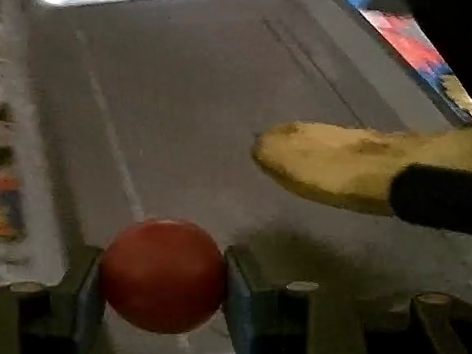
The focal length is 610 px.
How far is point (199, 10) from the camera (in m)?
0.362
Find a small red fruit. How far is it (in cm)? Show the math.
Pixel: (163, 268)
Opposite edges: (163, 220), (163, 333)
Apparent size = 333 - 220 = 113 px
Physical size ≈ 2.6 cm
Depth = focal length × physical size / apparent size = 610 × 2.6 / 113 = 14.0 cm
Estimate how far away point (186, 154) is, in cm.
26.3
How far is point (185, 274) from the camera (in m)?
0.128
